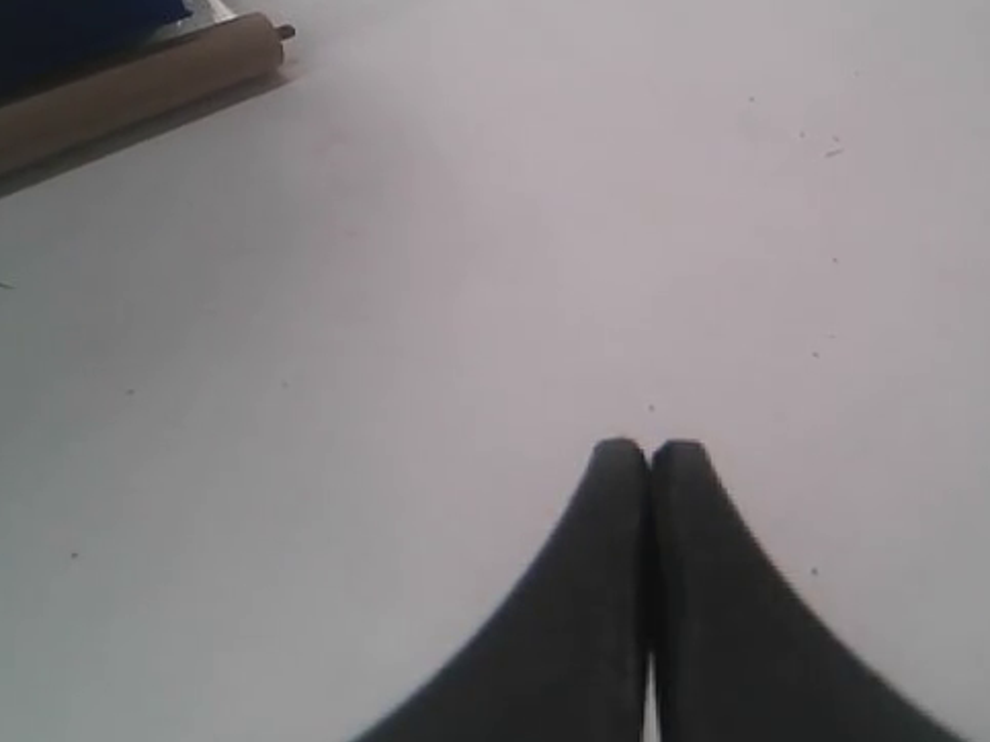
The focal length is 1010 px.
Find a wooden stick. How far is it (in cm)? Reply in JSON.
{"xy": [128, 95], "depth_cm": 39.3}
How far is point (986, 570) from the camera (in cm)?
31.8
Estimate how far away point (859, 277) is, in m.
0.402
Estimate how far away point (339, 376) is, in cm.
32.9
